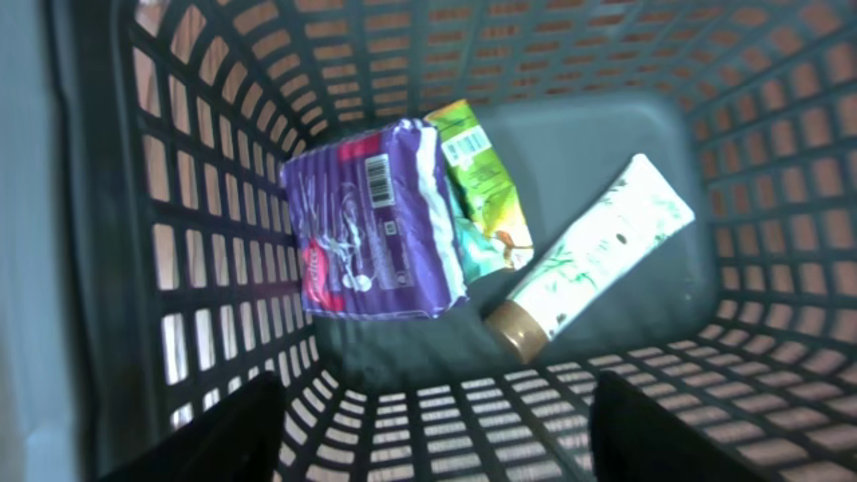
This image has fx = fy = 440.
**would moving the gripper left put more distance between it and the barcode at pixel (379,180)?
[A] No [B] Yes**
[A] No

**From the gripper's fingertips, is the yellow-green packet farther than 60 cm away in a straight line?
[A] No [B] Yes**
[A] No

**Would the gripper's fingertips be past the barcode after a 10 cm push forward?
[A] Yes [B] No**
[B] No

